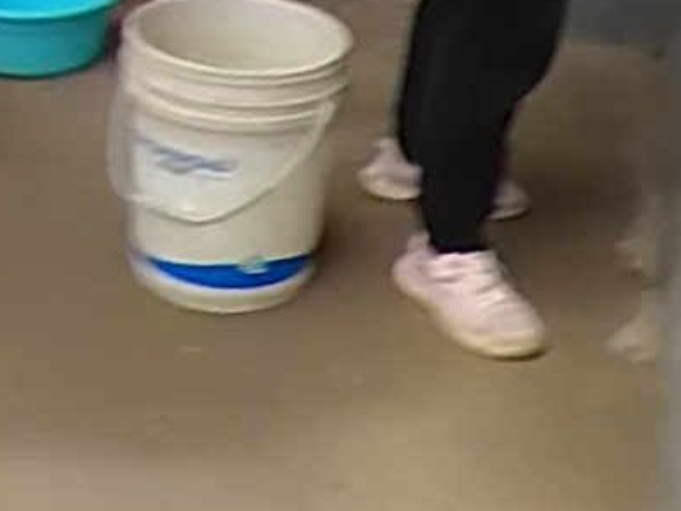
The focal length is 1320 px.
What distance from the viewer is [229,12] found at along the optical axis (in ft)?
5.968

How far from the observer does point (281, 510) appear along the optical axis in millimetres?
1508

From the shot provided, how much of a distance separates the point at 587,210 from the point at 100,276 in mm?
767

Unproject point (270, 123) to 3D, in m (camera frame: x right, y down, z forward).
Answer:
(-0.087, -0.165, 1.650)

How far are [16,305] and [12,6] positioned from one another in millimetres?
823

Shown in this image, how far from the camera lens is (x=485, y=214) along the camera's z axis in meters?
1.976

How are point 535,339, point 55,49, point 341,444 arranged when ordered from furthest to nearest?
point 55,49, point 535,339, point 341,444

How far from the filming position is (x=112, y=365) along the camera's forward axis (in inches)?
67.60

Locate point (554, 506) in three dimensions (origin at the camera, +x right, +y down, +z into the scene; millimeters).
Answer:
(245, 287, 1511)

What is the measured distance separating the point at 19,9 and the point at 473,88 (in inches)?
40.66

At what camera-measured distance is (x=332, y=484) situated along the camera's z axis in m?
1.527

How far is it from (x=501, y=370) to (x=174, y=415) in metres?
0.432

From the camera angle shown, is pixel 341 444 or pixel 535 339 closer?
pixel 341 444

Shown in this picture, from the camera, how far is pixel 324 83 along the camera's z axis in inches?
64.93

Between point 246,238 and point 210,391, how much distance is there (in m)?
0.205

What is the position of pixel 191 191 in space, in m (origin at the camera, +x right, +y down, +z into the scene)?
(-0.193, -0.083, 1.723)

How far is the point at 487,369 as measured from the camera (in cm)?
173.3

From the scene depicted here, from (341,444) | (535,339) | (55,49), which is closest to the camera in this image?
(341,444)

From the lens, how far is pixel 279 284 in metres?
1.797

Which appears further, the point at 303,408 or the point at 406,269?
the point at 406,269

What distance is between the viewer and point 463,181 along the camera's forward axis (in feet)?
6.520

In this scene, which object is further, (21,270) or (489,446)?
(21,270)

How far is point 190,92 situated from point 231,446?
45.0cm
